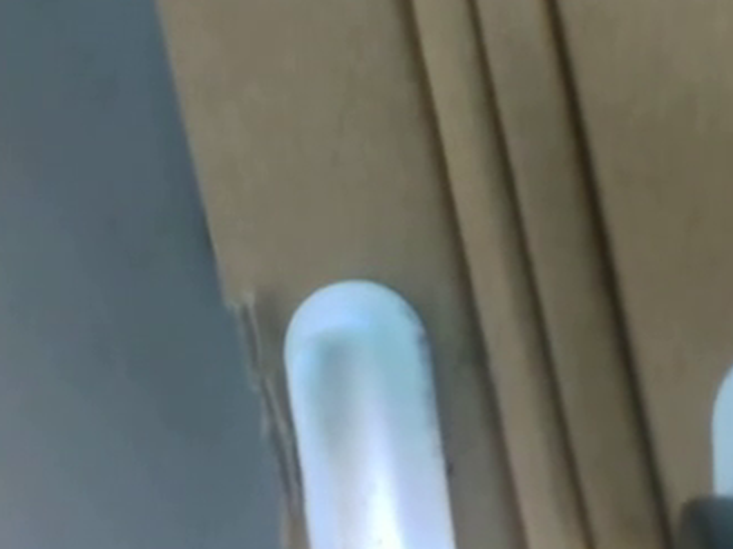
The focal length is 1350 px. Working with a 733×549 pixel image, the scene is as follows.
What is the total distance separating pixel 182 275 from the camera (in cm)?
15.8

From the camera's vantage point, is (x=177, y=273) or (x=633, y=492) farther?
(x=177, y=273)

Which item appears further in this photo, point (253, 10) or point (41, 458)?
point (41, 458)

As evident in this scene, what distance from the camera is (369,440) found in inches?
5.22

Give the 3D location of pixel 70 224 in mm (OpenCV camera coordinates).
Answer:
(-36, -6, 164)

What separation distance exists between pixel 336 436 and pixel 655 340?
3.3cm

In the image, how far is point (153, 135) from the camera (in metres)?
0.158

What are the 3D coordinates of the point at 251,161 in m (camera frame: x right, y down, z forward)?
(-0.012, -0.012, 0.139)

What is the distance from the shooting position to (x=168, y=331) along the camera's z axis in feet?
0.524

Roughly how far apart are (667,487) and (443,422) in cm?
2.3

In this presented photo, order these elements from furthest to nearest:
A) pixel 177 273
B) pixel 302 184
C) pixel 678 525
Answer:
pixel 177 273 > pixel 302 184 > pixel 678 525

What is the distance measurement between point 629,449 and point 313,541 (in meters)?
0.034

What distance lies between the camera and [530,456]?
0.130 m

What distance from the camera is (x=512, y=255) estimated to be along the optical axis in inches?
5.07

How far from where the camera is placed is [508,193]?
0.421 feet

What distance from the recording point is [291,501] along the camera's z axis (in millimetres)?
140

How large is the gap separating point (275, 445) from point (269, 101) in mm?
36

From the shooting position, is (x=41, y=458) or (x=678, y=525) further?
(x=41, y=458)

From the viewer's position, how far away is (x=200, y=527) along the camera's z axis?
16.1 cm

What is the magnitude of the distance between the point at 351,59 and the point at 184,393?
0.159 ft

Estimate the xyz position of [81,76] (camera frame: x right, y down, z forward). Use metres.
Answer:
(-0.034, -0.023, 0.161)

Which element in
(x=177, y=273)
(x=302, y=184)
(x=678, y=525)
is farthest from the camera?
(x=177, y=273)
